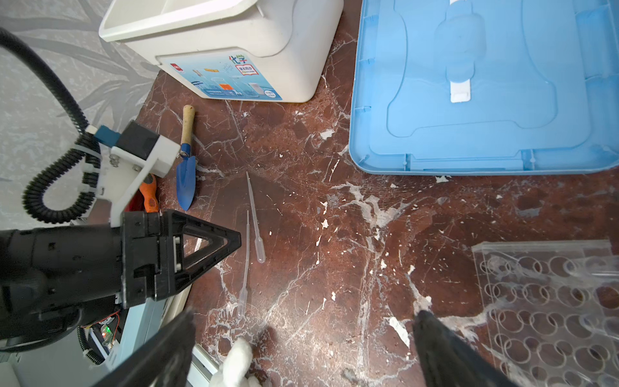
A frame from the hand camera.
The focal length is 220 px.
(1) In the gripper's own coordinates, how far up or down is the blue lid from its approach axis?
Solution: 4.2 in up
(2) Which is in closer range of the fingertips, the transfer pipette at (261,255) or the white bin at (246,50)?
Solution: the transfer pipette
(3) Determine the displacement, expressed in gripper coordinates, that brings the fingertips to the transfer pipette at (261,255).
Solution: 2.1 in left; 4.9 in down; 7.1 in forward
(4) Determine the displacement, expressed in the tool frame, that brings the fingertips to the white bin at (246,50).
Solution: 2.5 in left; 4.5 in up; 9.7 in forward
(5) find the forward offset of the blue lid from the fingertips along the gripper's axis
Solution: 8.2 in
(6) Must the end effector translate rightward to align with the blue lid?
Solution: yes
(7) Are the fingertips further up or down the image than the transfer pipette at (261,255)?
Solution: down
